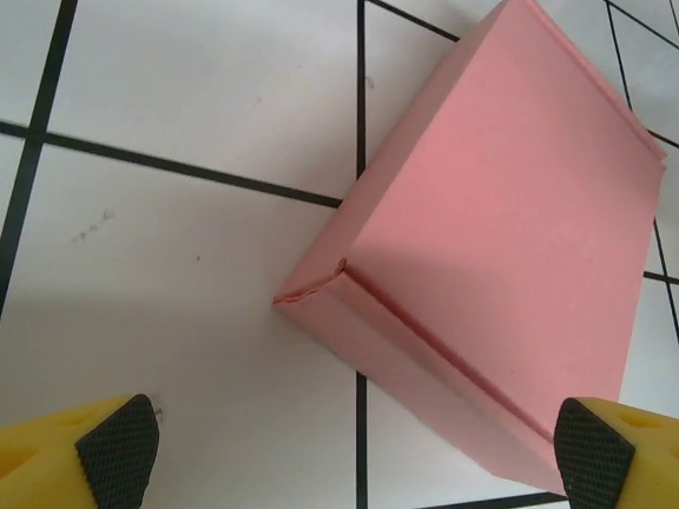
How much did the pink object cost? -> Can't tell from the photo.
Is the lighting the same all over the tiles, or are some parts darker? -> It's uneven, with some of the tiles in soft shadow and others brighter.
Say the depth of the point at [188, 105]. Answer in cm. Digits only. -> 14.6
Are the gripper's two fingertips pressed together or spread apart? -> They are spread apart, with a wide gap between them.
